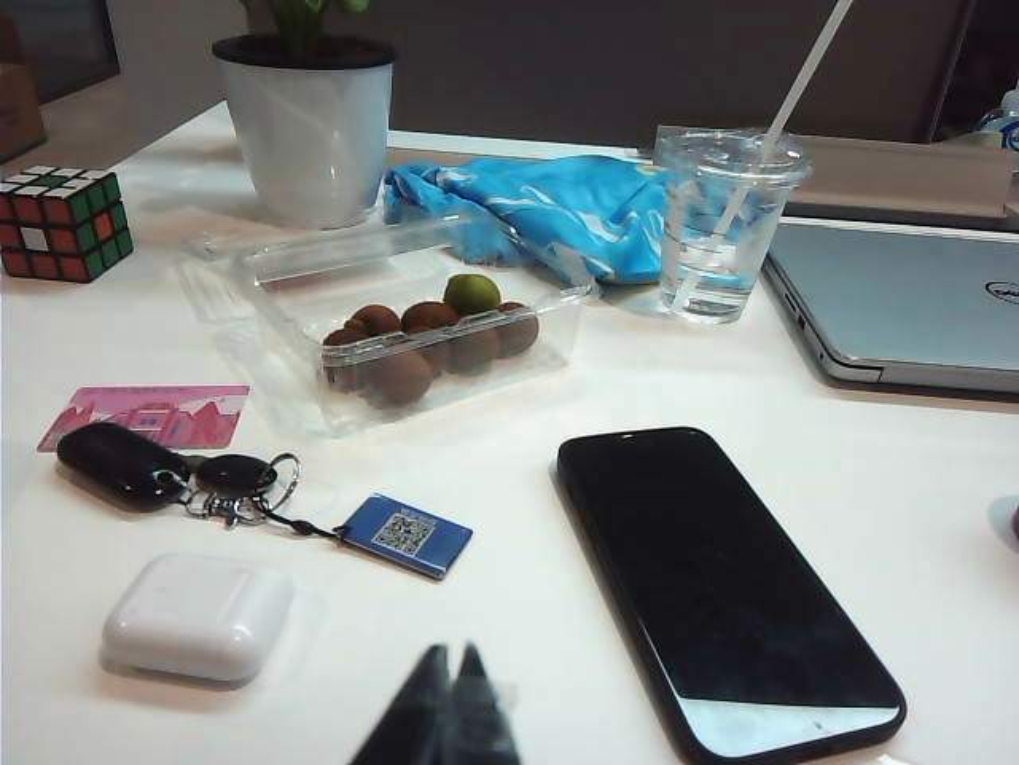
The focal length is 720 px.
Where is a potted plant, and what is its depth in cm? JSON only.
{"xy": [311, 120], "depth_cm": 51.6}
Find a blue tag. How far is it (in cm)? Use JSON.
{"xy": [406, 534], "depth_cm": 30.3}
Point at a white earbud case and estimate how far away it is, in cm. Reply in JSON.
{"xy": [199, 615], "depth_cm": 24.3}
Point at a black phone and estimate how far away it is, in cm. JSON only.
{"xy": [725, 582], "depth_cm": 28.2}
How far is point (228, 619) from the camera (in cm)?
24.2
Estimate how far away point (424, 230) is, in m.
0.533
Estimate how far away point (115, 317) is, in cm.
44.5
